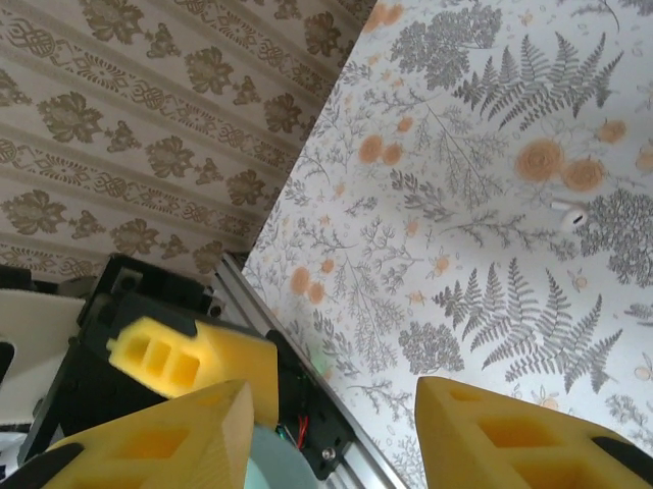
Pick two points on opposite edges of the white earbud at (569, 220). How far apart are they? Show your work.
Physical size ≈ 2.5 cm
Endpoints: (569, 202), (569, 231)
Size in pixels = 231 − 202 = 29 px
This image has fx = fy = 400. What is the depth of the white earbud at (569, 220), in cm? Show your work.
Depth = focal length × physical size ÷ size in pixels = 400 × 2.5 ÷ 29 = 34.5 cm
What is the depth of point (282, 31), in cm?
61.2
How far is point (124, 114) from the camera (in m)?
0.550
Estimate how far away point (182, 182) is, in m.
0.635
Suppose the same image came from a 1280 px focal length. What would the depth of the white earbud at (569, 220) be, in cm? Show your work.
Depth = focal length × physical size ÷ size in pixels = 1280 × 2.5 ÷ 29 = 110.3 cm
